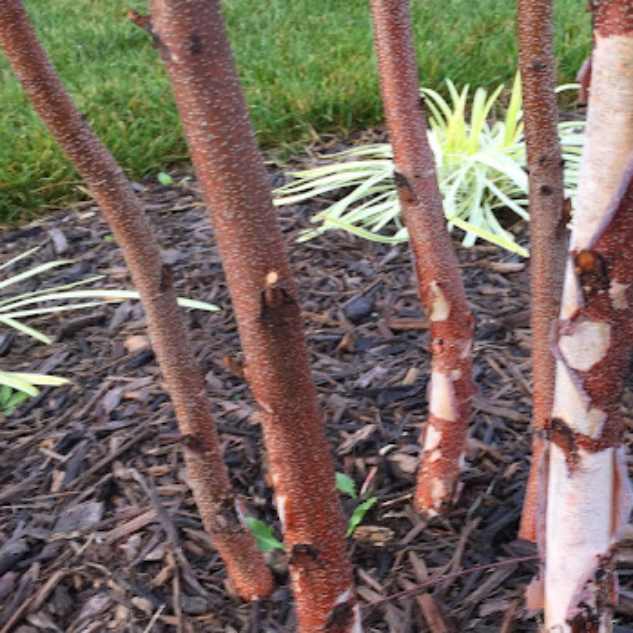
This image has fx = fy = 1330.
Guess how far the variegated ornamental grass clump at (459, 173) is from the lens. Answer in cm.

The variegated ornamental grass clump at (459, 173) sits about 146.0 centimeters away.

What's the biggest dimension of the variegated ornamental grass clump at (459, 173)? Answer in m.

Best guess, 0.352 meters.

